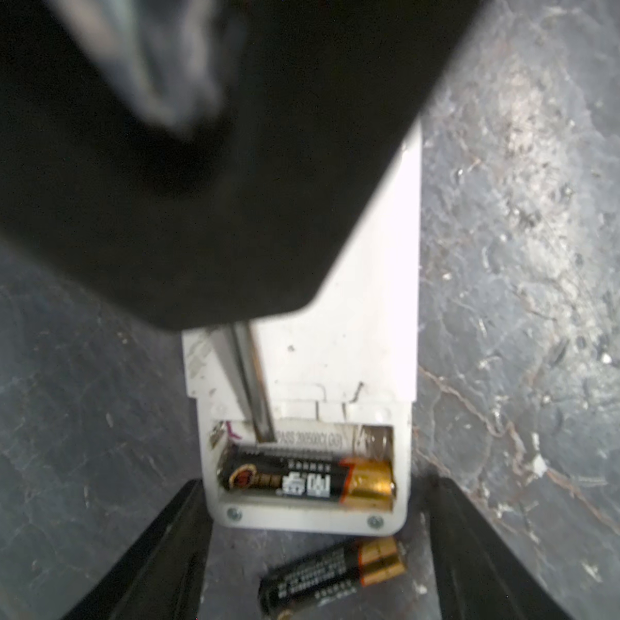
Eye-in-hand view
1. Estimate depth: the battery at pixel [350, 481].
8.5cm
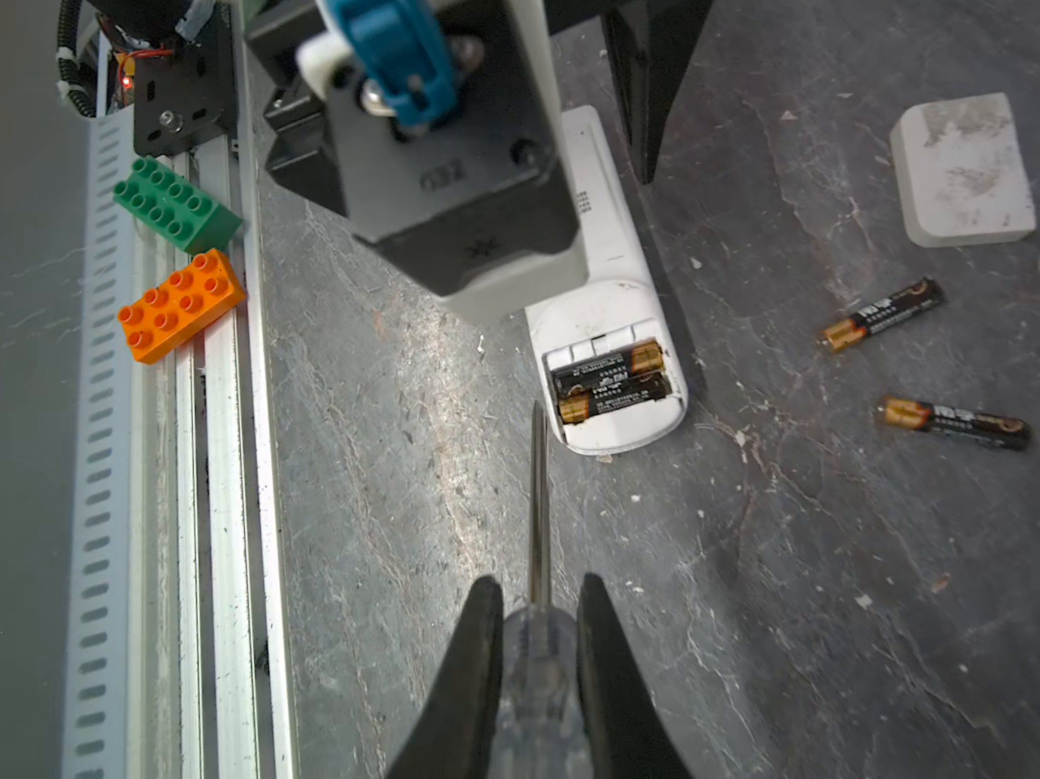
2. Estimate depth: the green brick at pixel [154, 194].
26.9cm
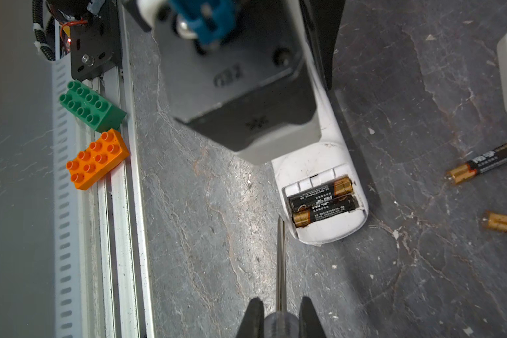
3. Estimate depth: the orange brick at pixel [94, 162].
23.5cm
